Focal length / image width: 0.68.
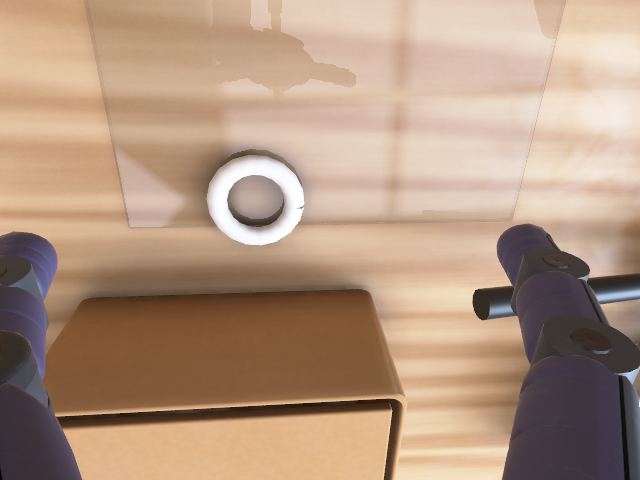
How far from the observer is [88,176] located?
1.029ft

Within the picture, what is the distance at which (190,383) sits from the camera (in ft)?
0.906

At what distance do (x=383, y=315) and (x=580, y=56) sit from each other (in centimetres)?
24.6

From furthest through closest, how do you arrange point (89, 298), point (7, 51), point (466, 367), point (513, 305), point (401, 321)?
point (466, 367) > point (401, 321) > point (89, 298) > point (7, 51) > point (513, 305)

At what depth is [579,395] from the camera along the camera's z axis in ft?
0.243

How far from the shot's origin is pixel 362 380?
0.282 metres

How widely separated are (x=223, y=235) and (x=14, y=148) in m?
0.151

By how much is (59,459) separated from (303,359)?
23.9 centimetres

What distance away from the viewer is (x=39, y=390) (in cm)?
8.4

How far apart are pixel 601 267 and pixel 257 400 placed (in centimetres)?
32.0

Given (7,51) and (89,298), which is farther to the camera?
(89,298)

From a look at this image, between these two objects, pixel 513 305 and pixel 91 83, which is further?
pixel 91 83

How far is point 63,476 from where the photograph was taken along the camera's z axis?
63 millimetres

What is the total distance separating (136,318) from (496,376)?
1.119ft

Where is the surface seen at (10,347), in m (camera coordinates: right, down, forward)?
(-0.056, 0.020, 0.081)

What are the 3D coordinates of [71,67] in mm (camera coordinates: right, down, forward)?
(-157, -109, 281)

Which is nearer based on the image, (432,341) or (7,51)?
(7,51)

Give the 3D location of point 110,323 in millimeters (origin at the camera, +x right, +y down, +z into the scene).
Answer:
(-154, 62, 327)

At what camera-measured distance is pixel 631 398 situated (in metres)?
0.076

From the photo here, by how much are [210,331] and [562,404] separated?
0.278m

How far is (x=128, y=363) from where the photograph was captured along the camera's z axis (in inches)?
11.44

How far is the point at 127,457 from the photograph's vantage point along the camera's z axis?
0.271 meters

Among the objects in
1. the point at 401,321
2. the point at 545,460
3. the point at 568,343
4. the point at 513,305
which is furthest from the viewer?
the point at 401,321
